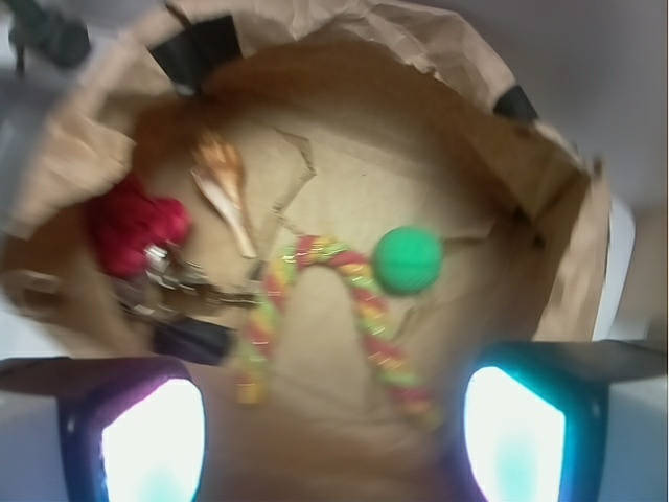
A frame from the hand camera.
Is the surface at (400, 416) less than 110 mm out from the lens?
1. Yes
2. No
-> 2.
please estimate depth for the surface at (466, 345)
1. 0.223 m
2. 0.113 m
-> 1.
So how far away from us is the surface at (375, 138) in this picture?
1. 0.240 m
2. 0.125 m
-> 1.
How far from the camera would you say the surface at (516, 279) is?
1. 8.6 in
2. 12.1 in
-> 1.
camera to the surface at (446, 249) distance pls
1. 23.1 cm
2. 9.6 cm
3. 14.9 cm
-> 1.
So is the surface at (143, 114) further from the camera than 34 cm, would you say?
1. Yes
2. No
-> 2.
